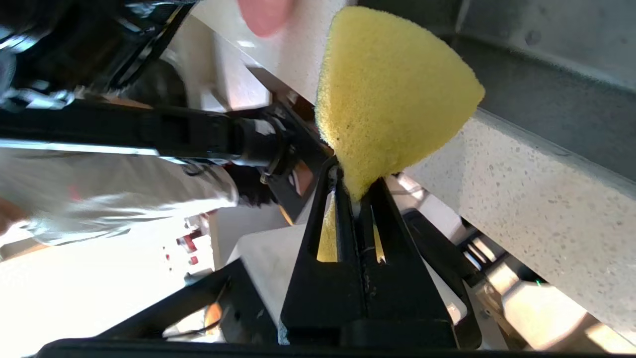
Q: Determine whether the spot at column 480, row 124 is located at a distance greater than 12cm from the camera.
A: yes
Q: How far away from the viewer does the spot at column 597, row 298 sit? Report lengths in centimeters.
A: 25.1cm
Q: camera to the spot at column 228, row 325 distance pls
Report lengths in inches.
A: 10.9in
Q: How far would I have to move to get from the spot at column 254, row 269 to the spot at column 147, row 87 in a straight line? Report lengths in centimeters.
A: 121.2cm
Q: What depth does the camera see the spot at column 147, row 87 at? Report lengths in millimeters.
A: 1242mm
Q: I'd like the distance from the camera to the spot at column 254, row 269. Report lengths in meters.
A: 0.292m
